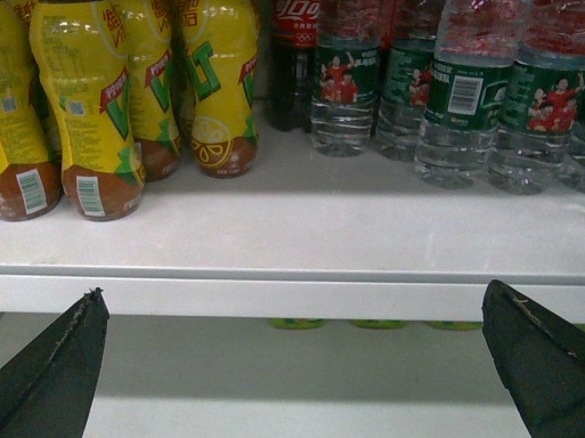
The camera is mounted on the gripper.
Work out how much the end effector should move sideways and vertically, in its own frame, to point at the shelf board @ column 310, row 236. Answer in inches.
1.7 inches to the right; 5.5 inches down

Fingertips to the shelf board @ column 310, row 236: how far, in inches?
roughly 10.9 inches

